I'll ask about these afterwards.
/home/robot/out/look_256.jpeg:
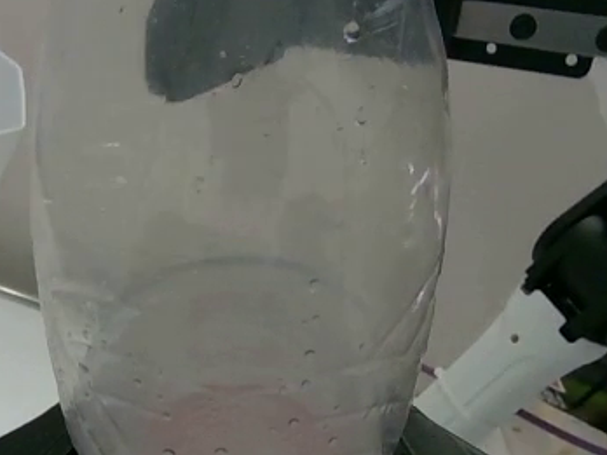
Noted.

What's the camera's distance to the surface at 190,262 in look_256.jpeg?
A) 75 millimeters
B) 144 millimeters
A
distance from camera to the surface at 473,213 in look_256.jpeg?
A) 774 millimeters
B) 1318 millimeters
A
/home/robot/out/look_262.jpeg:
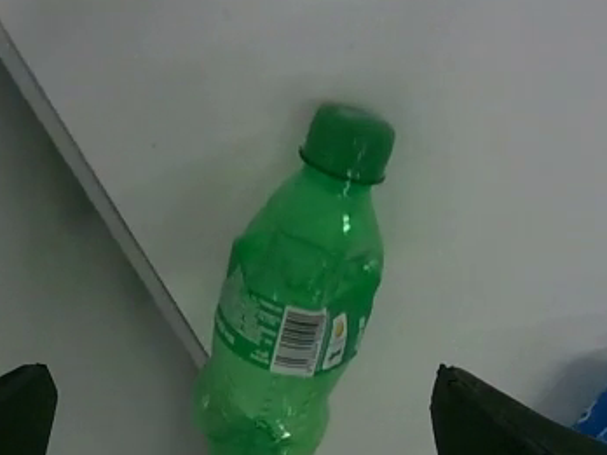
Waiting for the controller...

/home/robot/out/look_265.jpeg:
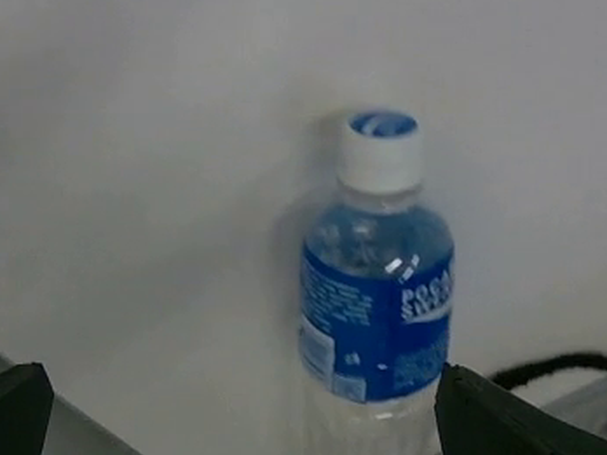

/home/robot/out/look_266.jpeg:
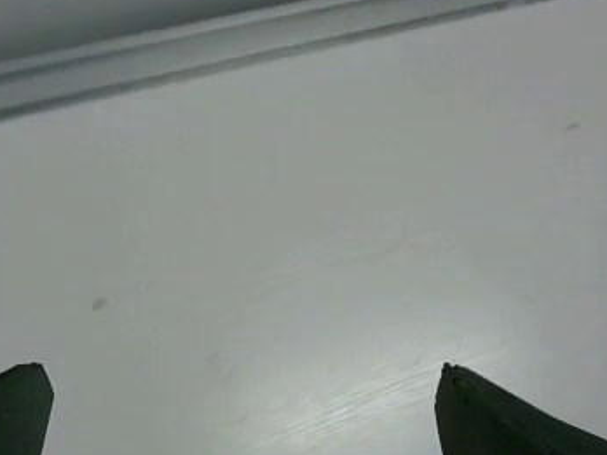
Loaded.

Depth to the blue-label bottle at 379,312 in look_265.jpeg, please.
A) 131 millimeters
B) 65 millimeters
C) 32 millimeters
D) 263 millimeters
D
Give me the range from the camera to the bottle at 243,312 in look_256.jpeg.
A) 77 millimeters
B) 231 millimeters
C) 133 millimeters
A
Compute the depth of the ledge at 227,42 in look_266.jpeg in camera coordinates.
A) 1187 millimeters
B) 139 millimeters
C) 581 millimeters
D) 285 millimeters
C
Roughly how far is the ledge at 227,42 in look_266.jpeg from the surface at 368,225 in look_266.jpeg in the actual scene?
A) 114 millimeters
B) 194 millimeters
B
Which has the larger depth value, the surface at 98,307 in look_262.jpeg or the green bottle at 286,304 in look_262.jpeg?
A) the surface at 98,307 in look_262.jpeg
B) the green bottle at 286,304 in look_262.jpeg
A
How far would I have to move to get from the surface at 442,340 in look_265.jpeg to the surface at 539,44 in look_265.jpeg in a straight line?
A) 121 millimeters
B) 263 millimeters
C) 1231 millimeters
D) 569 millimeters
A
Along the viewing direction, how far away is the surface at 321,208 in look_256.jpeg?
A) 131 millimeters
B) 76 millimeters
B
